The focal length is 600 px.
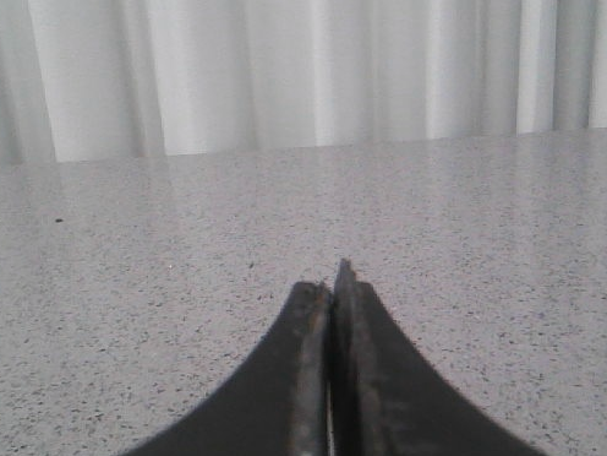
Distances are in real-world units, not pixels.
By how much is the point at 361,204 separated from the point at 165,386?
257 mm

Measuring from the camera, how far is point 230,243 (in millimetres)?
448

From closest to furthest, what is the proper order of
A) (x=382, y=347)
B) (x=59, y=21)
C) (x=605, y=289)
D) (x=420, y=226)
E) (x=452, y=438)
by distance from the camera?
1. (x=452, y=438)
2. (x=382, y=347)
3. (x=605, y=289)
4. (x=420, y=226)
5. (x=59, y=21)

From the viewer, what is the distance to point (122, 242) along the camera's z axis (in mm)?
470

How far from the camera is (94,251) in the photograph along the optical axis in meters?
0.457

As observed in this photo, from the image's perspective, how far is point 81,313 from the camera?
367mm

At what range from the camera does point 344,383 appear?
10.0cm

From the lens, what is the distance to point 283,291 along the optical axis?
14.55 inches

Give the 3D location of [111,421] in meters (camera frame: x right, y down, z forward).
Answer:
(-0.082, 0.083, 0.272)

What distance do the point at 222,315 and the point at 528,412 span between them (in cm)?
17.2

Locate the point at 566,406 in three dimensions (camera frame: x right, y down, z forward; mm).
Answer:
(109, 73, 250)

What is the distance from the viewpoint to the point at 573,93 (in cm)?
70.0

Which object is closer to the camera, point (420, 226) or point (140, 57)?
point (420, 226)

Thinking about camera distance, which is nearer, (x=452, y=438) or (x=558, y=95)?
(x=452, y=438)

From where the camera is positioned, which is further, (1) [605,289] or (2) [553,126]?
(2) [553,126]

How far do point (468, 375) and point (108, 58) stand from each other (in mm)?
581

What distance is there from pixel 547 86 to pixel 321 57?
268 mm

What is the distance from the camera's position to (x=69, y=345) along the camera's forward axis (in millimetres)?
335

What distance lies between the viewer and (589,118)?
71.1 centimetres

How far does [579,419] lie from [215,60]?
0.559 metres

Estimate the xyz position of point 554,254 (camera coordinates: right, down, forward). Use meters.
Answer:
(0.161, 0.017, 0.381)

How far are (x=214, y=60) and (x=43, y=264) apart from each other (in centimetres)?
33.4

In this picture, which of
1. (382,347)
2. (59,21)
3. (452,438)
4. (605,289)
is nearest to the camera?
(452,438)
